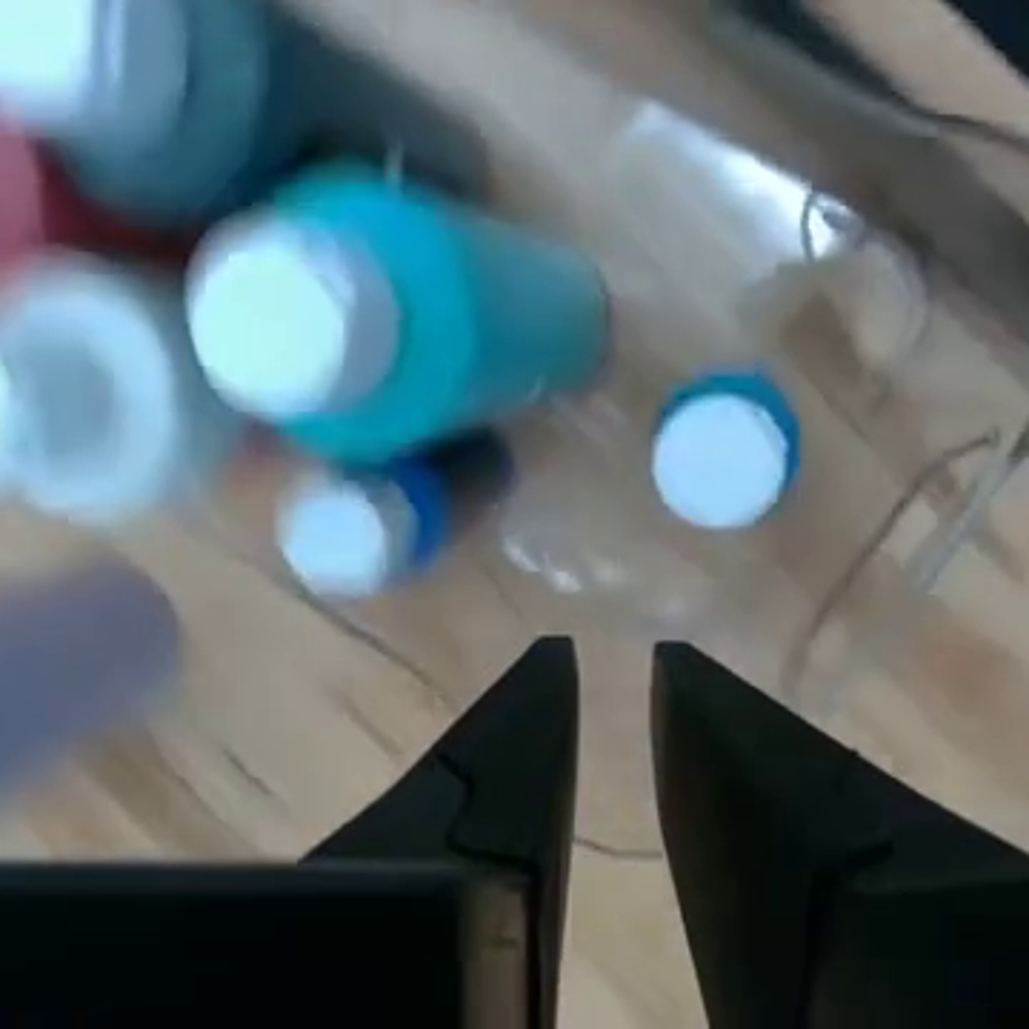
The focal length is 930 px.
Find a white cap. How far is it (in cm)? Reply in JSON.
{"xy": [292, 304], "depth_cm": 14.6}
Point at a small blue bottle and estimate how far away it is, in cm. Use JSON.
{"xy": [395, 318], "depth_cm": 16.2}
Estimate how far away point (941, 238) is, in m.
0.265
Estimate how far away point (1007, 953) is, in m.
0.041
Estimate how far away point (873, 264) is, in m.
0.271
